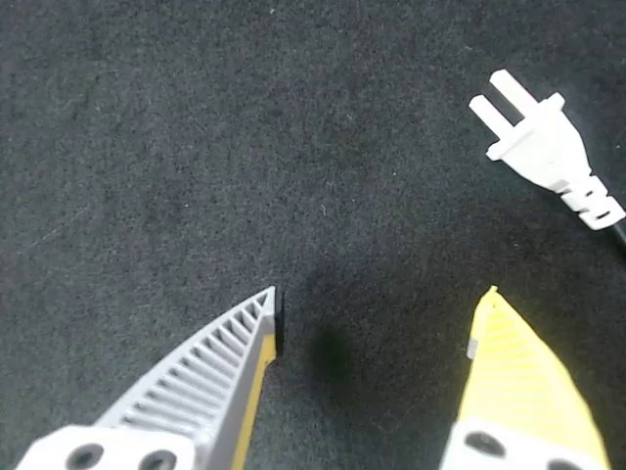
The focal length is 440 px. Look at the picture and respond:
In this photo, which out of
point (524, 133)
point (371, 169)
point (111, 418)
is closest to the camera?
point (111, 418)

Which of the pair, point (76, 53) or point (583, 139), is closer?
point (583, 139)

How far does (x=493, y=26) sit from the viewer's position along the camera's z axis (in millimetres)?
147

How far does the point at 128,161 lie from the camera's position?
153mm

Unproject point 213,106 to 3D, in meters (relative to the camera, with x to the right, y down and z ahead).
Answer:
(-0.031, -0.042, 0.153)

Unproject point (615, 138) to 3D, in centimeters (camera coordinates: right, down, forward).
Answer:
(9.7, -2.8, 13.7)

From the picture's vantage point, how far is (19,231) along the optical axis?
0.154 m

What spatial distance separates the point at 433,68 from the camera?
0.147 meters

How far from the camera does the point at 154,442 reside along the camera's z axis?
0.228ft

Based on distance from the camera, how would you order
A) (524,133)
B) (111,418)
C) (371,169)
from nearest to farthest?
(111,418), (524,133), (371,169)

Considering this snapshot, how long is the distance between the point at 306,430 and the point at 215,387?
0.057m

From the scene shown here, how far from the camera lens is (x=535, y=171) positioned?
129 mm

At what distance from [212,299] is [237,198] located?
0.111ft

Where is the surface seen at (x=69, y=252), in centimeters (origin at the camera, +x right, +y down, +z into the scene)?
(-7.8, 0.8, 15.0)

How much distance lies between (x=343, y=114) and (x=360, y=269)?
0.052 meters

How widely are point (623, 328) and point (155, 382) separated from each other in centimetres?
12.9

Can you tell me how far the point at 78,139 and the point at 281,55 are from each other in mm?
77

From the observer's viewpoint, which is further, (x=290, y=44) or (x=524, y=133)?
(x=290, y=44)

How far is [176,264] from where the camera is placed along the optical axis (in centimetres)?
14.6

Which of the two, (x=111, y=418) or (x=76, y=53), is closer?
(x=111, y=418)

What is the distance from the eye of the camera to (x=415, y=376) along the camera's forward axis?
133mm

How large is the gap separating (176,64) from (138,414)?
120 millimetres

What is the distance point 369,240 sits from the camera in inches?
5.53
